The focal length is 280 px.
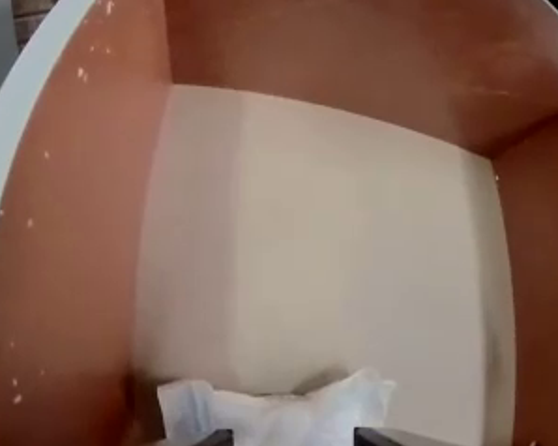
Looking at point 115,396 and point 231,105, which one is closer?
point 115,396

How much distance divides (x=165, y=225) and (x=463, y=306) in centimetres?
19.7

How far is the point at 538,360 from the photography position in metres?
0.14

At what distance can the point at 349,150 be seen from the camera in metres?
0.19

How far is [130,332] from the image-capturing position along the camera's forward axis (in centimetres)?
12.8

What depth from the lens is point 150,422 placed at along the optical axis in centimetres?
11.5

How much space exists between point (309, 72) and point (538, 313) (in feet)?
0.77

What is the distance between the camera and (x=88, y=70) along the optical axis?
8.6cm

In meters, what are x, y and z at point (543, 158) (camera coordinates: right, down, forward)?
(0.202, -0.064, 0.174)

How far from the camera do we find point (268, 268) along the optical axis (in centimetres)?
15.3

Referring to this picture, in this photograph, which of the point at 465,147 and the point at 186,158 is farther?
the point at 465,147

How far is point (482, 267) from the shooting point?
0.18 m

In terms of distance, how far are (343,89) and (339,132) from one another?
0.03 m

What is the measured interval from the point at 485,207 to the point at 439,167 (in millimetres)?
53

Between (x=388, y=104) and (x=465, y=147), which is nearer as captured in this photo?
(x=388, y=104)

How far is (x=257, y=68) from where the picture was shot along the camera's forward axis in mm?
179

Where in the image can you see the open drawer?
[66, 253]

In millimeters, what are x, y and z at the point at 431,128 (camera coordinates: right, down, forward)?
(117, -80, 209)
